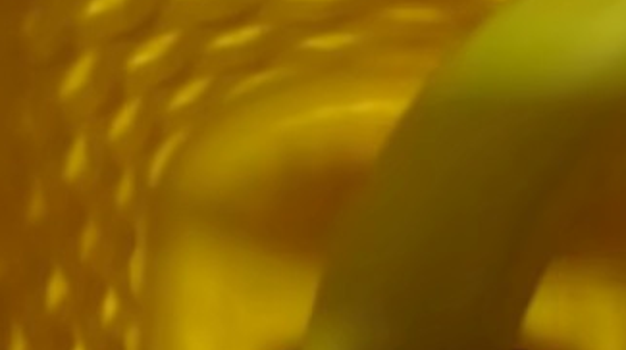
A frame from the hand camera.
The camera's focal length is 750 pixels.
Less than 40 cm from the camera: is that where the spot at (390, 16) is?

yep

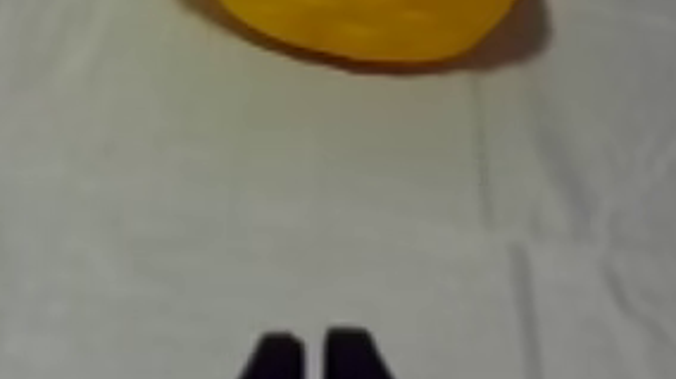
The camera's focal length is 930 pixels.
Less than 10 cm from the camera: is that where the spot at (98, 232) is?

nope

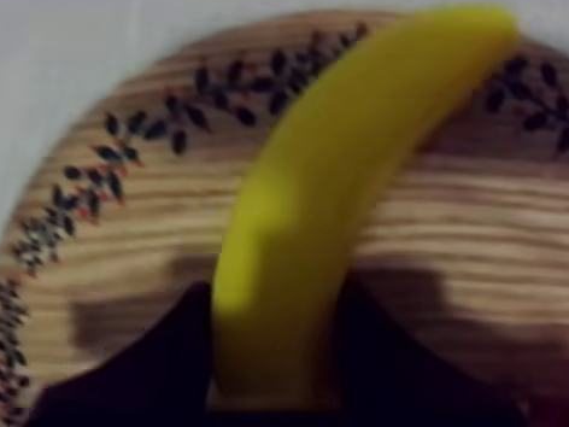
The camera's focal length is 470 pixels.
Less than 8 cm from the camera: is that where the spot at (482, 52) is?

nope

